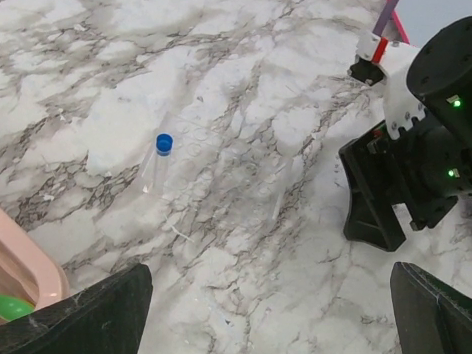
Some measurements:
If you edit the photo so the blue cap at (164, 140) and the green spoon at (11, 307) trade places, would the blue cap at (164, 140) then be on the left or right of the green spoon at (11, 307)?
(A) left (B) right
=> A
If the green spoon at (11, 307) is dragged toward the blue cap at (164, 140), which side of the green spoon at (11, 307) trails, left or right?
(A) right (B) left
=> B
Using the usual image convention with the origin at the top-left corner, which has a greater row index: the blue cap at (164, 140) or the green spoon at (11, 307)?
(A) the green spoon (B) the blue cap
=> A
In a Cartesian frame with y pointing up over the image, would subtracting the y of the green spoon at (11, 307) from the y of the blue cap at (164, 140) give a positive or negative number?
(A) positive (B) negative
=> A
